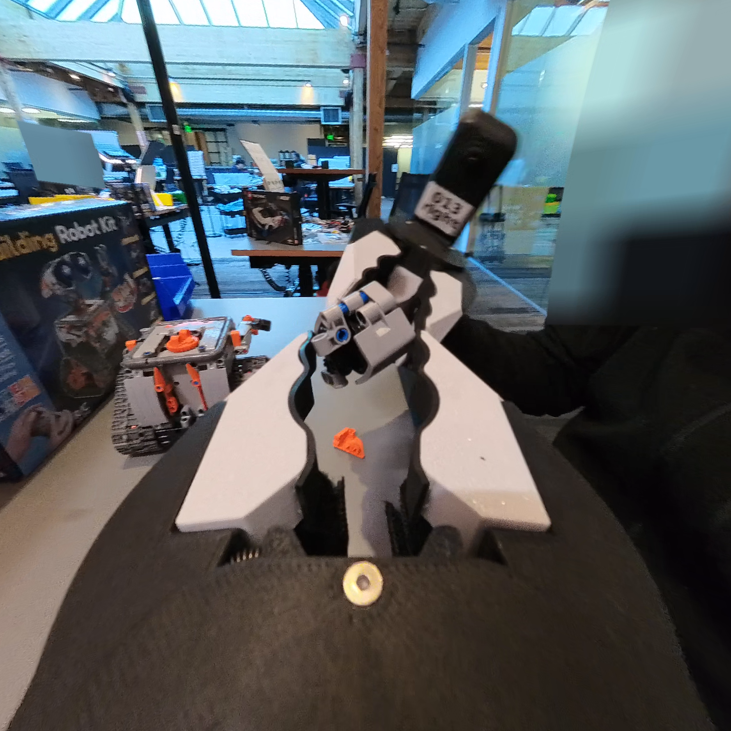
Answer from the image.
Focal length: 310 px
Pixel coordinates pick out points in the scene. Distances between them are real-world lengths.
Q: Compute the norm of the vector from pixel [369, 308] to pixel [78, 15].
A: It comes to 819.7 centimeters.
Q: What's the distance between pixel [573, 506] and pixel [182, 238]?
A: It's about 488.5 centimeters.
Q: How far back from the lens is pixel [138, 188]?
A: That's 261.7 centimeters.
